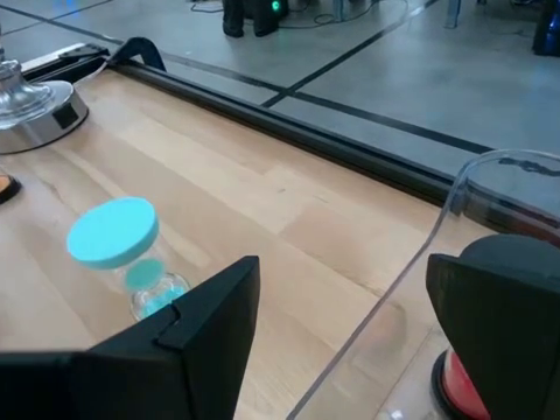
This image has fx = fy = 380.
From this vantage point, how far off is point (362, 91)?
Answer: about 2197 millimeters
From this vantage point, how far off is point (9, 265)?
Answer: about 338 millimeters
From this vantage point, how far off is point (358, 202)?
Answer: about 319 millimeters
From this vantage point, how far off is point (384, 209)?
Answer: about 308 millimeters
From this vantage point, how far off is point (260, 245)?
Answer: about 304 millimeters
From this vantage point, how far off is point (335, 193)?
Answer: about 333 millimeters
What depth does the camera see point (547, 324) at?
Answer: about 58 millimeters
